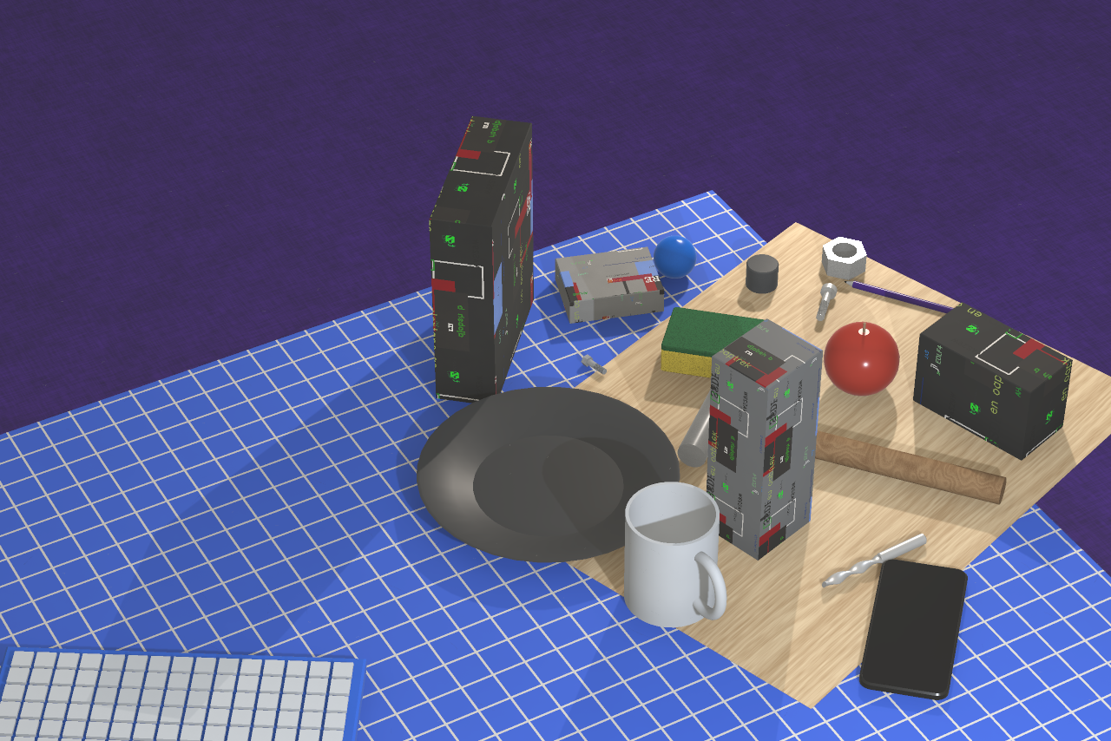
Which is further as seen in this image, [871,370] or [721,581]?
[871,370]

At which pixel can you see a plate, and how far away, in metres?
(542,472), 2.520 metres

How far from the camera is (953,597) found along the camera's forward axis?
239.0cm

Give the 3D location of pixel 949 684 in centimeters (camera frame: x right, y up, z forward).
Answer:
(32.4, -25.8, 231.3)

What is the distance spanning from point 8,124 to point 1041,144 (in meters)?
1.590

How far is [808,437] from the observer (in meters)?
2.402

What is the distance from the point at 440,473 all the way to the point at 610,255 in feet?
1.114

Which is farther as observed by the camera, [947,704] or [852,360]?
[852,360]

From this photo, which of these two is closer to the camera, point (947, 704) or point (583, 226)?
point (947, 704)

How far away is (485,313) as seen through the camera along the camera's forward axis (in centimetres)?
252.8

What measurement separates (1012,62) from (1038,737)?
2.357m

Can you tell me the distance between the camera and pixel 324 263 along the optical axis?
4.079 metres

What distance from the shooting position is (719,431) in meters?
2.387

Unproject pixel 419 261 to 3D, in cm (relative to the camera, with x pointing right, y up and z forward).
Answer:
(-19.7, 15.8, 408.1)

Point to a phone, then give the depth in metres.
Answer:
[914, 630], 2.360 metres

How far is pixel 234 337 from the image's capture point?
394.8 centimetres

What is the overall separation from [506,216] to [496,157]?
0.192 ft

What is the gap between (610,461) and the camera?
2531mm

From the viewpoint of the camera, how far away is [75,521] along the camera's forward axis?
97.58 inches
